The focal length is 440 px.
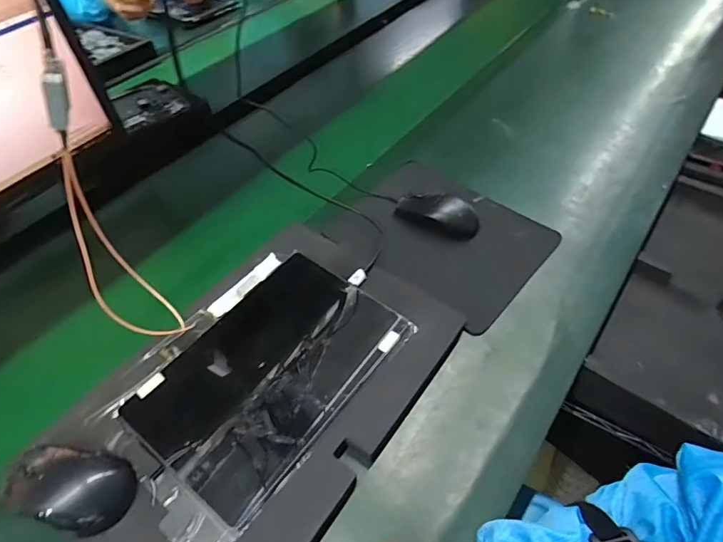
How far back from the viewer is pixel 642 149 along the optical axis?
26.39 inches

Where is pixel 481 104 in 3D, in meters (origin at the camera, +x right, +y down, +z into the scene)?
(0.213, -0.295, 0.799)

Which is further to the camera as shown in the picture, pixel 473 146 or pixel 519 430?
pixel 473 146

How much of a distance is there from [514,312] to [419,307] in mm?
116

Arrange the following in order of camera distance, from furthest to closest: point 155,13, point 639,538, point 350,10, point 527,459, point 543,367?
point 350,10, point 155,13, point 543,367, point 527,459, point 639,538

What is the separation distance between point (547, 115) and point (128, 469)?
0.93 m

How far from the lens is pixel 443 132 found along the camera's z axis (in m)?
0.79

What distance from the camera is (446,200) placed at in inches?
23.28

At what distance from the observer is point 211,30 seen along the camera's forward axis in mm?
1030

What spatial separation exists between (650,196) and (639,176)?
4.9 centimetres

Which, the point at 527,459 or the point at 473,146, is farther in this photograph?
the point at 473,146

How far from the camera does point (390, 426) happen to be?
420 mm

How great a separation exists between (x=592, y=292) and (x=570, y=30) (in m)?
0.77

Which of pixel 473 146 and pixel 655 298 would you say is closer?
pixel 655 298

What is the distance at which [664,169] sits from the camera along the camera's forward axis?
0.62 metres

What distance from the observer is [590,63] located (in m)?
1.06

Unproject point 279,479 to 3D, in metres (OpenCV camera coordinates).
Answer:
(-0.071, 0.183, 0.381)

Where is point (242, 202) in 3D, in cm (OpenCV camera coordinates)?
(-17.3, -9.9, 65.0)

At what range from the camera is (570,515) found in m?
0.34

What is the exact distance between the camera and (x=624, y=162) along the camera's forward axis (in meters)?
0.69

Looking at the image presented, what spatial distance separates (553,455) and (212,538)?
0.76 metres

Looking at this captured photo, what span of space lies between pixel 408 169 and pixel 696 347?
1.580 ft

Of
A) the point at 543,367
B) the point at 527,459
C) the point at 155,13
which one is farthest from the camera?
the point at 155,13
